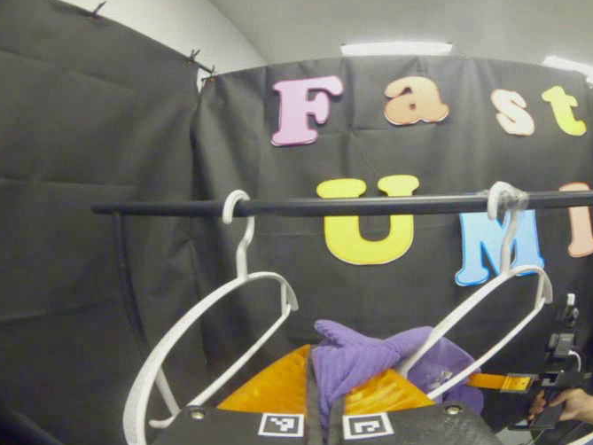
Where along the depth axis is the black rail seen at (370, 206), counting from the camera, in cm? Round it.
The depth of the black rail seen at (370, 206) is 24 centimeters.
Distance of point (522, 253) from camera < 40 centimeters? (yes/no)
no
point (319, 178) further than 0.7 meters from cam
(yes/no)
yes
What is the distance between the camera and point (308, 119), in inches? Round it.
The camera is separated from point (308, 119) by 40 inches.
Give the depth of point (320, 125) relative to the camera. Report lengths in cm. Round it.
The range from the camera to point (320, 125) is 100 centimeters.
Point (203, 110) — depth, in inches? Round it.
Point (203, 110) is at a depth of 45 inches.
